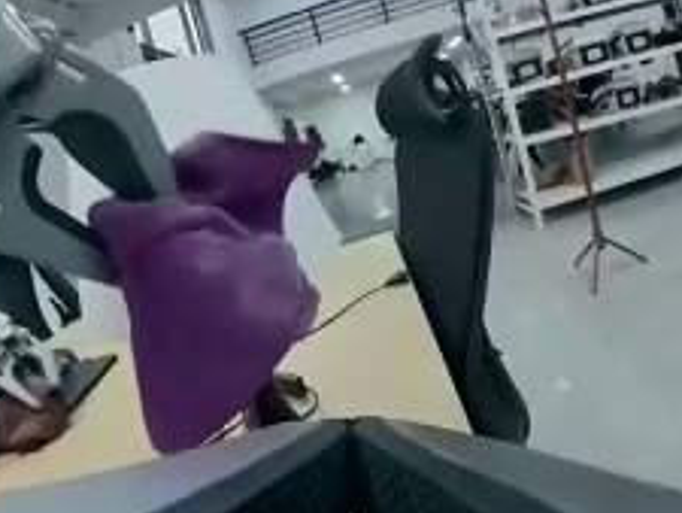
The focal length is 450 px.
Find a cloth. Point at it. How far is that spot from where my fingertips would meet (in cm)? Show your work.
Where the fingertips would meet: pixel (324, 410), depth ≈ 10.7 cm
Cloth: pixel (201, 274), depth ≈ 19.3 cm
Ahead = object depth − fingertip depth = 19.3 − 10.7 = 8.6 cm
Right of the fingertips ≈ -5.9 cm
Down from the fingertips ≈ -1.8 cm
Straight-line distance = √(ahead² + right² + down²) = √(8.6² + (-5.9)² + (-1.8)²) = 10.6 cm
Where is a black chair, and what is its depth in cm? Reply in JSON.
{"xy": [450, 232], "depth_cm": 63.2}
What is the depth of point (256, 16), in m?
4.686
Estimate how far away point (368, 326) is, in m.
0.693
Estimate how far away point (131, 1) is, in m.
3.563
